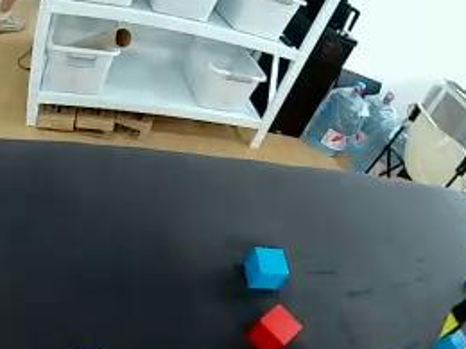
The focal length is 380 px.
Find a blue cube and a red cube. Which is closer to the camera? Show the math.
Blue cube: at (267, 265), depth ≈ 35.0 cm
Red cube: at (275, 328), depth ≈ 30.3 cm
Compare the depths: 30.3 < 35.0
Closer to the camera: red cube
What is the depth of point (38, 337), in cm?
24.3
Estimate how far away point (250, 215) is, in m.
0.43
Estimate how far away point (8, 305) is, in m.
0.25
